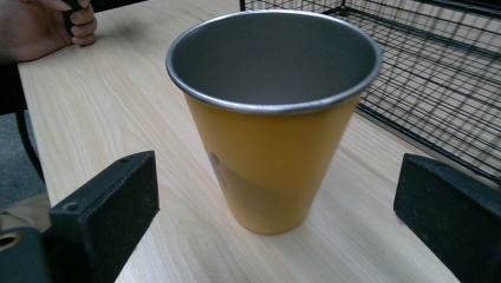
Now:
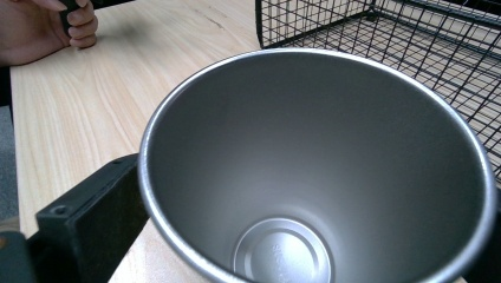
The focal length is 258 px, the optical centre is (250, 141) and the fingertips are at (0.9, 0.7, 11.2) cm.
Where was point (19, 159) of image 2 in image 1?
[39, 140]
